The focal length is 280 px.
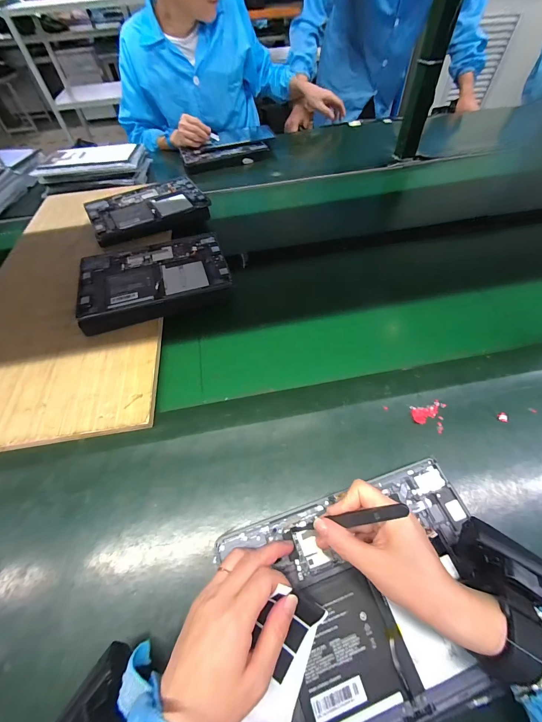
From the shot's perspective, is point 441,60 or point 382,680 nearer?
point 382,680

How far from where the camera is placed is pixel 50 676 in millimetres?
259

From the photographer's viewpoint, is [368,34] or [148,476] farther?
[368,34]

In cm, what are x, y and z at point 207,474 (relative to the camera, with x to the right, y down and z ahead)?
(-7.6, 13.5, 33.3)

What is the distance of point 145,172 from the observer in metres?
0.815

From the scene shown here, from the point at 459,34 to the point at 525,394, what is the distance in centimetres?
143.2

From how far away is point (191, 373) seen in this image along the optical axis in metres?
0.427

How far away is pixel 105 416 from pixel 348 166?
1253 mm

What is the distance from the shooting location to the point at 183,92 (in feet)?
2.873

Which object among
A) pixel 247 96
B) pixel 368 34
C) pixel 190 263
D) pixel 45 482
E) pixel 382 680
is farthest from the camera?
pixel 368 34

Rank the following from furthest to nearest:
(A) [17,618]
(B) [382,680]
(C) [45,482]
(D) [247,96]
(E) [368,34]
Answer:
(E) [368,34] → (D) [247,96] → (C) [45,482] → (A) [17,618] → (B) [382,680]

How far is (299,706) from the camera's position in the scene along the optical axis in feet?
0.734

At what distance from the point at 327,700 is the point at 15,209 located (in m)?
1.164

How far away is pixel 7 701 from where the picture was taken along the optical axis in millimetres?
255

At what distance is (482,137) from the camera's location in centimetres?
126.1

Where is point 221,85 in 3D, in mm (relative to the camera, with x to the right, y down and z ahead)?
(-157, -869, 888)

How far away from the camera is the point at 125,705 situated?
197 mm

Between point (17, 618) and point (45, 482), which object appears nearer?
point (17, 618)

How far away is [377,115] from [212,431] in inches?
67.51

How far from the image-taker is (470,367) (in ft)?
1.317

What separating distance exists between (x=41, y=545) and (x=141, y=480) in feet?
0.416

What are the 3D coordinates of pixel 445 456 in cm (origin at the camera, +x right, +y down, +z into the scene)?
(21.5, 11.8, 34.4)

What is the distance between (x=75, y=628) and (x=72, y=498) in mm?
123
